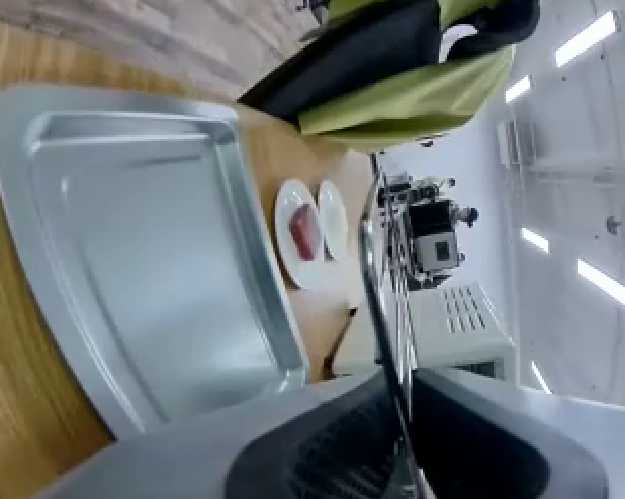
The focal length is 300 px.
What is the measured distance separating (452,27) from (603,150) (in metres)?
3.91

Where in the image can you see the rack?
[387,300]

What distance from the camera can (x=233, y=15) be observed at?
1.65 m

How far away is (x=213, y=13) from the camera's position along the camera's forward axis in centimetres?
146.8

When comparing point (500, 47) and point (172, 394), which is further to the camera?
point (500, 47)

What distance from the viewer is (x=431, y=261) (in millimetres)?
3031

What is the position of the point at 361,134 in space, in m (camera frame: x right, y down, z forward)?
(0.094, -0.242, 0.608)

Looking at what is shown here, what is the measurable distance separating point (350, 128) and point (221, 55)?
139.8 cm

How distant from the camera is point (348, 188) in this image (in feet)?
2.50

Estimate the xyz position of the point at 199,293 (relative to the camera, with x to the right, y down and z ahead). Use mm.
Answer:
(-91, 35, 249)

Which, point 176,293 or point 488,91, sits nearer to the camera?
point 176,293

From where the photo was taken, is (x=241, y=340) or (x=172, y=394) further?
(x=241, y=340)

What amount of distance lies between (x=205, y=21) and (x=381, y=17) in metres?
1.63

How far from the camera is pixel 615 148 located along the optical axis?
2195mm

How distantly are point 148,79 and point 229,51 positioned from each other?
1791 mm

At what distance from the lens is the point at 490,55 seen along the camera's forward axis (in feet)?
1.16

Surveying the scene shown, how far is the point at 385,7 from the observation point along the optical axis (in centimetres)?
26.4

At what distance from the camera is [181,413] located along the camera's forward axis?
0.673 feet
